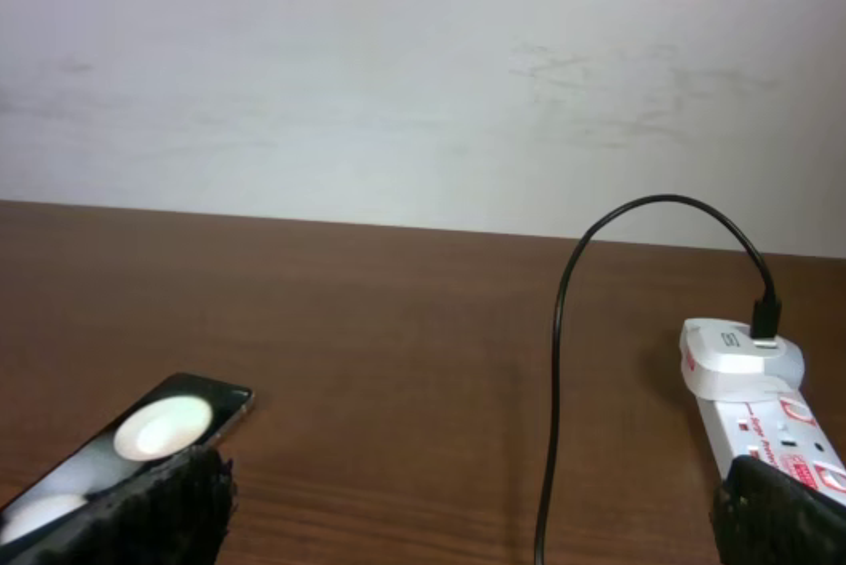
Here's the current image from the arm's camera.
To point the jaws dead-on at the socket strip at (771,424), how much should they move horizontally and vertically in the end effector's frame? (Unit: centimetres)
right: 17.9 cm; down: 13.8 cm
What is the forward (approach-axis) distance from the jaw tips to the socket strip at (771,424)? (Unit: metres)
0.183 m
